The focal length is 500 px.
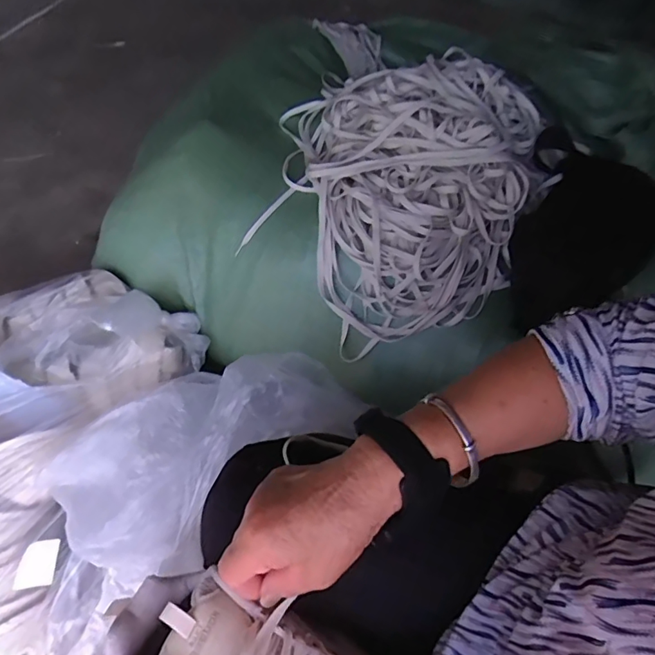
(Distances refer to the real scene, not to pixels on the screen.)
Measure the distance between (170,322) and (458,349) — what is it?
398 mm

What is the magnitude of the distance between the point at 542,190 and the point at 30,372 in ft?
2.327

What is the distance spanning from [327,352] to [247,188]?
0.247 metres

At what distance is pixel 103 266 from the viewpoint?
761 millimetres

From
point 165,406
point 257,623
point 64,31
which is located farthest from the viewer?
point 64,31

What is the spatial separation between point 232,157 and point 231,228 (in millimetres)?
109

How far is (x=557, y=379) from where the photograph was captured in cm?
31.8

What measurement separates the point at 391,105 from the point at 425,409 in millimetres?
437

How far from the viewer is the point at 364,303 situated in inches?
24.27

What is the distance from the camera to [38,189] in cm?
114.3

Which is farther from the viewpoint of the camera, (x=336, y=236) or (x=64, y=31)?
(x=64, y=31)

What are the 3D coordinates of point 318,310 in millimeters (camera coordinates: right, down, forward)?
(-12, -22, 642)

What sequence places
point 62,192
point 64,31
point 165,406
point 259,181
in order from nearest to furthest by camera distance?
point 165,406, point 259,181, point 62,192, point 64,31

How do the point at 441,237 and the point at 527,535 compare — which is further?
the point at 441,237

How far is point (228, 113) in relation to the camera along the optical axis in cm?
73.9

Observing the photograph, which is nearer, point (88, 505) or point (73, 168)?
point (88, 505)

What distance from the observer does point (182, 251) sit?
27.53 inches

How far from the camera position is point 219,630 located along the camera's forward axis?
323 millimetres

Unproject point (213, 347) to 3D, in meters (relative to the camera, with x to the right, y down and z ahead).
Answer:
(-0.169, 0.030, 0.740)

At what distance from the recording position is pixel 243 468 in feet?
1.450

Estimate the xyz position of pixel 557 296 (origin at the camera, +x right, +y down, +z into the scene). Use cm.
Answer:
(28.4, -3.8, 61.8)

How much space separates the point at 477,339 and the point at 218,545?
365mm

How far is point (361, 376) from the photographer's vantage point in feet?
2.113
